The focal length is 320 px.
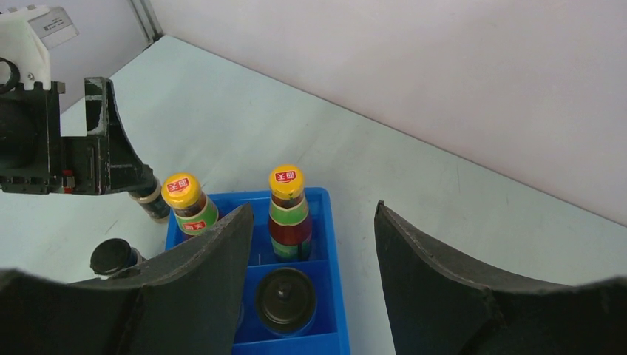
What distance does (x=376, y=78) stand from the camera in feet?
1.733

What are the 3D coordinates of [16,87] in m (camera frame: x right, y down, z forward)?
(-0.241, -0.072, 0.254)

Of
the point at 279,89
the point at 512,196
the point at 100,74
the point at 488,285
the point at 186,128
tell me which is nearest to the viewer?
the point at 488,285

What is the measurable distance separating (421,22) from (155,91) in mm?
493

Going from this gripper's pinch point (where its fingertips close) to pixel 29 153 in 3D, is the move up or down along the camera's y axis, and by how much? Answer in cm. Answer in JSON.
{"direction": "up", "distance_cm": 3.6}

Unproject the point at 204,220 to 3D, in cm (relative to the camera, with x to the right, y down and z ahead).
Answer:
(-11.2, 4.3, 31.8)

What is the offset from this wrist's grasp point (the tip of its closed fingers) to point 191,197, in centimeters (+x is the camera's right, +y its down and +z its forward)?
(-11.0, 0.1, 13.5)

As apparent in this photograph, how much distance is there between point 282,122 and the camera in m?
0.586

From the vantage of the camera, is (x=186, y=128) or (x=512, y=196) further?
(x=186, y=128)

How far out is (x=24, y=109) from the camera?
0.250 meters

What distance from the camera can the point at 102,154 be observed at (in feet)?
0.904

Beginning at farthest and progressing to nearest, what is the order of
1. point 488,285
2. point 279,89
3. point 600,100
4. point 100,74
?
point 100,74
point 279,89
point 600,100
point 488,285

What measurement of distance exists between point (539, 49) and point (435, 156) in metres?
0.221

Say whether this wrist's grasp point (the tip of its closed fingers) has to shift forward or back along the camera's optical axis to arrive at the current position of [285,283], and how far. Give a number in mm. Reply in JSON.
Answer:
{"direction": "forward", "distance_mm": 169}

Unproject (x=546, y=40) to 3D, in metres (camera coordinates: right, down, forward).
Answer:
(0.269, -0.161, 0.370)

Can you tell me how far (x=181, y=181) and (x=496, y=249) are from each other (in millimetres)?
444

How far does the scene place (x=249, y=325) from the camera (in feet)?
1.313

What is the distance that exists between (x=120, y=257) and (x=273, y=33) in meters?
0.433

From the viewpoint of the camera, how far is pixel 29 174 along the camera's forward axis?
0.877ft

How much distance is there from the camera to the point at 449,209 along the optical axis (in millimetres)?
504

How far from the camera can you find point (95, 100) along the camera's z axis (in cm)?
27.1

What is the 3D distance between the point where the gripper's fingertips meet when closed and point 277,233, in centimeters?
21.3

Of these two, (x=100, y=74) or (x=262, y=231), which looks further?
(x=100, y=74)

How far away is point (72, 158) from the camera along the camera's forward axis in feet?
0.904

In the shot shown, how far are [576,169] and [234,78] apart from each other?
0.611m

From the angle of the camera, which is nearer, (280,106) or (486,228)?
(486,228)

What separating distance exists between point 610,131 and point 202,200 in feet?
1.666
